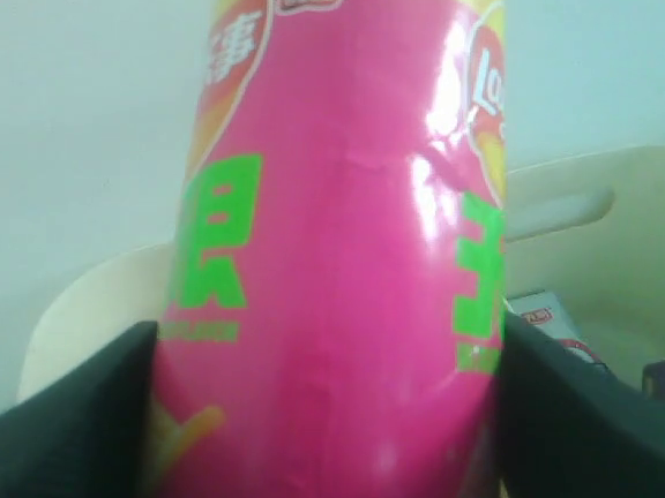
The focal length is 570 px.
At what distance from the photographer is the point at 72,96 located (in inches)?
7.75

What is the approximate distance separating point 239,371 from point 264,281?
0.51 inches

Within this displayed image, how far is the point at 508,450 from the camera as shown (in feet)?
0.329

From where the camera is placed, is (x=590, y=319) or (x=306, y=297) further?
(x=590, y=319)

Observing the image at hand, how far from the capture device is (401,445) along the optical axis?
0.069 m

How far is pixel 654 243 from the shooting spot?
31.7 centimetres

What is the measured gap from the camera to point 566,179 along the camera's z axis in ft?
0.991

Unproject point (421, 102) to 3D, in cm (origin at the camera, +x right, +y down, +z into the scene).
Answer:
(1.4, -2.3, 8.9)

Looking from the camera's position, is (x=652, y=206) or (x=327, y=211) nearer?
(x=327, y=211)

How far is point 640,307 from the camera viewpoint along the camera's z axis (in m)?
0.348

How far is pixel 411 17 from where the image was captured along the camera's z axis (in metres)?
0.091

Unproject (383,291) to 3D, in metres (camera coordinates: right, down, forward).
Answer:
(0.007, 0.006, 0.081)

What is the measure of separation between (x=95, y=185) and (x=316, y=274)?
172 millimetres

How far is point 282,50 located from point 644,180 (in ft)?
0.914

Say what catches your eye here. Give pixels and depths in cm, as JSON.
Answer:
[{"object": "pink tube", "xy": [335, 299], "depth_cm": 7.9}]

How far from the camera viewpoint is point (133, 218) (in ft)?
0.786

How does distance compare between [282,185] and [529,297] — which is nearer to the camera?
[282,185]

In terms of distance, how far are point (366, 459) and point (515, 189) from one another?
254 millimetres
